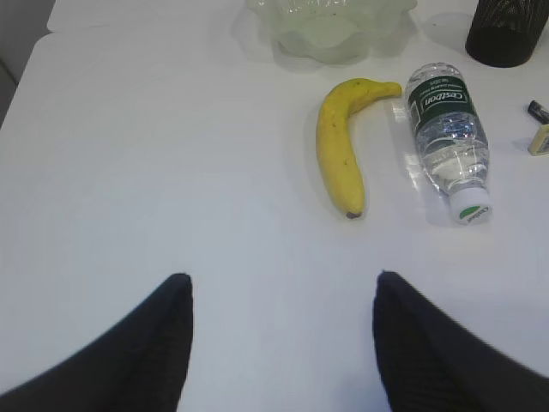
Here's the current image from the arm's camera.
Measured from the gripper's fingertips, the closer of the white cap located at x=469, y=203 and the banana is the white cap.
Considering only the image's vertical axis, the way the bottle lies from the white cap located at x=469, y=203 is up.
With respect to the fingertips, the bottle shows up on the right side of the frame.
